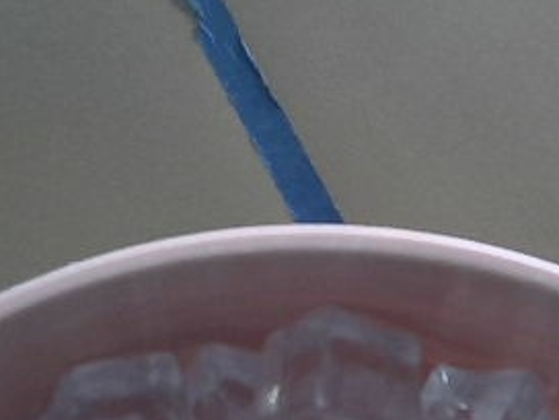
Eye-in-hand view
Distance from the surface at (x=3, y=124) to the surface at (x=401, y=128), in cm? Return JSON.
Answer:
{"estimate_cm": 9.7}
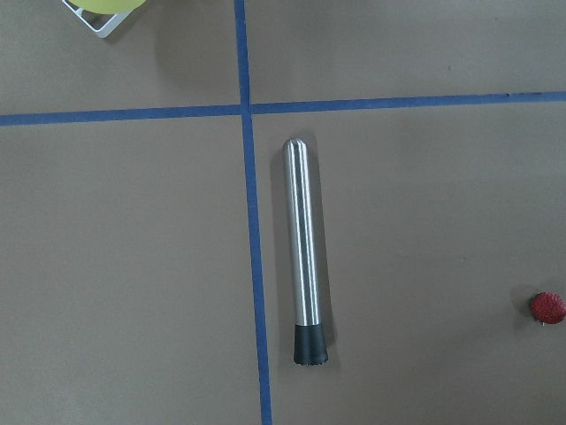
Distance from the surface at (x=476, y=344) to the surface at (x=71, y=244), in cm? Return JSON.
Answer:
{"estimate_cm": 40.3}
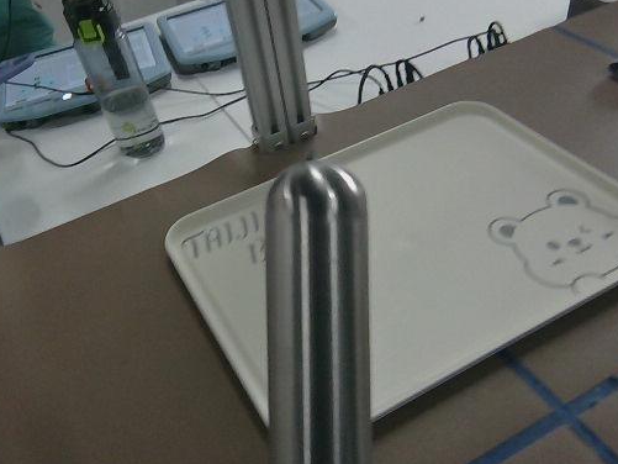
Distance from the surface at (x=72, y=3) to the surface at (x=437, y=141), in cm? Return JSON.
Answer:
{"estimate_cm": 41.9}
